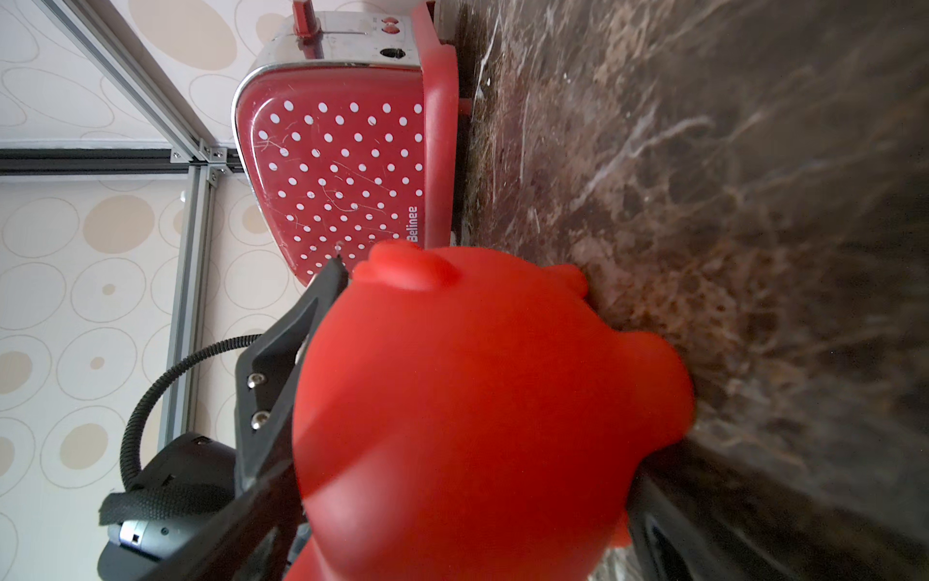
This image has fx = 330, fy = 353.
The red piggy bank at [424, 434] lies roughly 0.031 meters from the fingertips.
